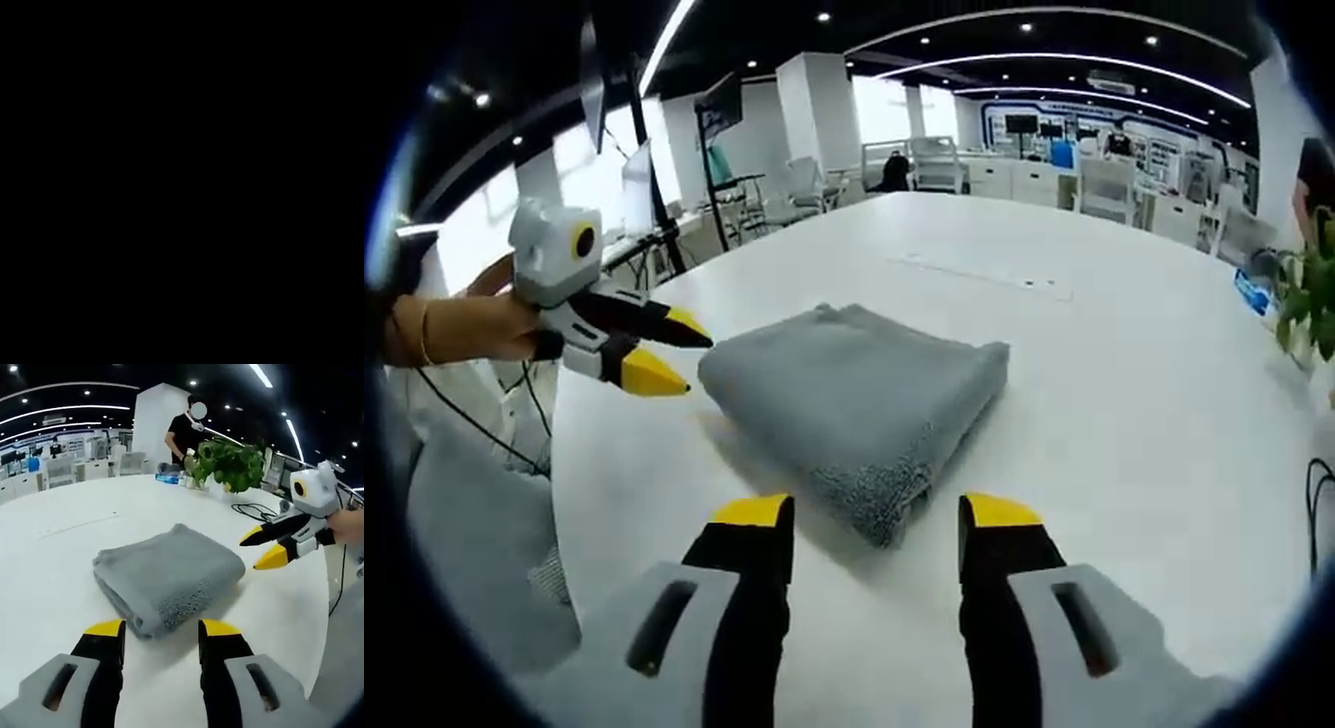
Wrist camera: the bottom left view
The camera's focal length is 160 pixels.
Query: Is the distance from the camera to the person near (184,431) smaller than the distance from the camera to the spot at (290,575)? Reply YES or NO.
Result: NO
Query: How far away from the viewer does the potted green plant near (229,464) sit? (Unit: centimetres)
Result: 61.4 centimetres
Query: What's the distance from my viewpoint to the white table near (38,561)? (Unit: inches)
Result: 8.5 inches
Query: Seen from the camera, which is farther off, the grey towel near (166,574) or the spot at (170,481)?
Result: the spot at (170,481)
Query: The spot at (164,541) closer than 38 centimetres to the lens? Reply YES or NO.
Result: YES
